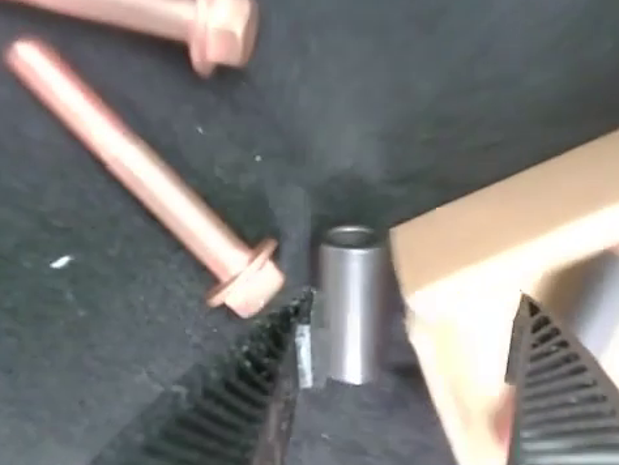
> If I'm looking through this camera, how far away is the long copper bolt @ (x=137, y=170)?
5.5 inches.
> From this vantage point, how far off is the short grey metal sleeve @ (x=350, y=308)?
5.7 inches.
> When you look at this picture and think about how far things are from the camera, which would you say is nearer, pixel (x=102, y=55) or pixel (x=11, y=348)?
Pixel (x=102, y=55).
> Please give distance of the long copper bolt @ (x=137, y=170) from pixel (x=45, y=267).
1.8 inches.
> Range to pixel (x=577, y=276)?
6.0 inches.
> Looking at this photo, what's the depth of pixel (x=45, y=267)?
6.4 inches.
> Is it more than 3 inches from the camera to pixel (x=231, y=252)? Yes or no?
Yes.
> Pixel (x=88, y=229) is how far from the camera?
6.2 inches.
